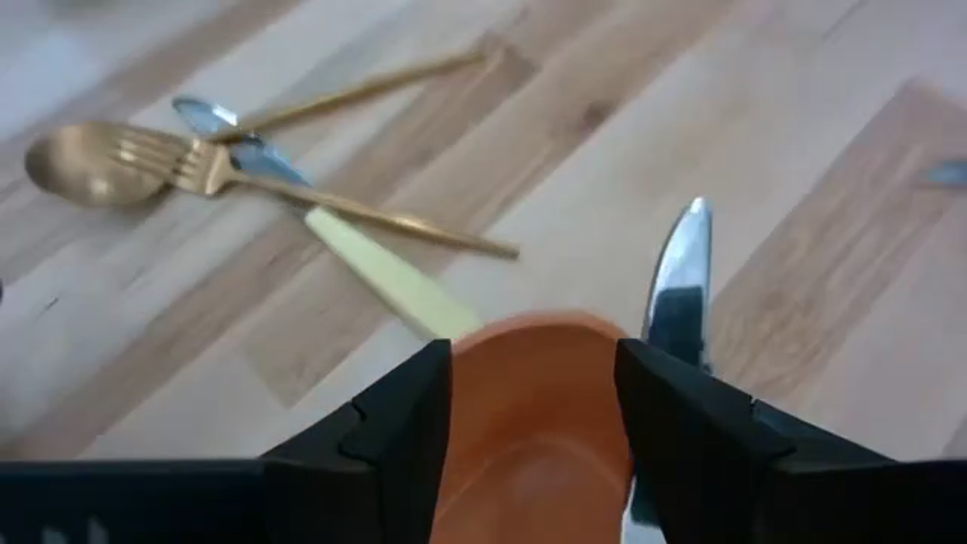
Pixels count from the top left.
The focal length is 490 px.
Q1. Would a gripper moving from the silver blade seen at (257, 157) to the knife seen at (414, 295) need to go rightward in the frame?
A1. yes

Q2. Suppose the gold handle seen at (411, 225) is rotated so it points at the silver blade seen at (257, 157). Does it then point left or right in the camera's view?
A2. left

